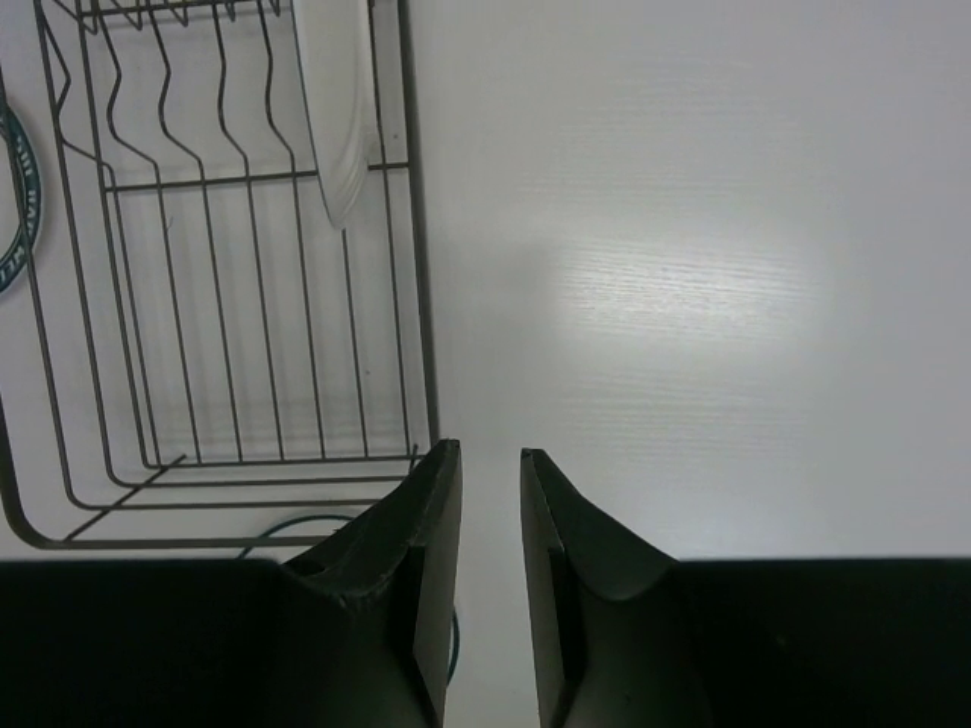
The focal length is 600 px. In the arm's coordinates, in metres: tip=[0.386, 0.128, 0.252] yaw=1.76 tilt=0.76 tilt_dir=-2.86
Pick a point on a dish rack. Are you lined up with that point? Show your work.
Dish rack: at (237, 352)
Where the gripper would land if it went straight down: (521, 365)
Gap right in the image ≈ -0.201 m
Gap up in the image ≈ 0.009 m
Image right, in the arm's axes = (cos(yaw), sin(yaw)) = (cos(1.76), sin(1.76)) = (-0.188, 0.982)
Image up, in the arm's axes = (-sin(yaw), cos(yaw)) = (-0.982, -0.188)
Move = gap right · image right + gap up · image up = -0.201 · (-0.188, 0.982) + 0.009 · (-0.982, -0.188) = (0.029, -0.199) m
New position = tip + move = (0.386, 0.128) + (0.029, -0.199) = (0.415, -0.071) m
Distance to move = √(0.029² + (-0.199)²) = 0.201 m
Lined up (within 0.02 m)? 0.201 ≥ 0.02, so no
